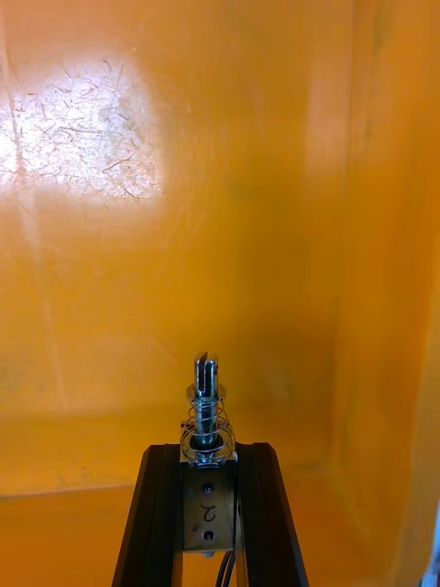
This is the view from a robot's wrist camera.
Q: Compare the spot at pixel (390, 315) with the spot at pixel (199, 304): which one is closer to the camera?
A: The spot at pixel (390, 315), it seems.
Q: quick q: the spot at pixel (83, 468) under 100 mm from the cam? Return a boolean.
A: false
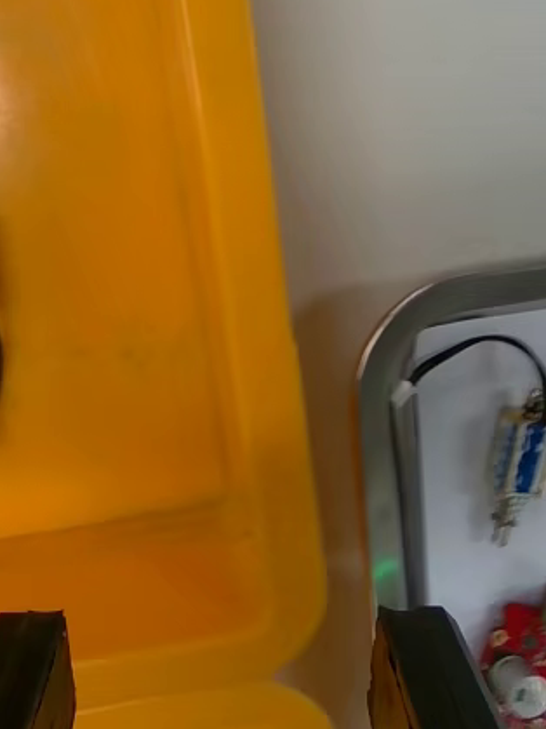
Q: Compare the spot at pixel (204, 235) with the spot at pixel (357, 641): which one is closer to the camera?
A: The spot at pixel (204, 235), it seems.
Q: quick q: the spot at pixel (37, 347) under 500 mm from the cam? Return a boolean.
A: true
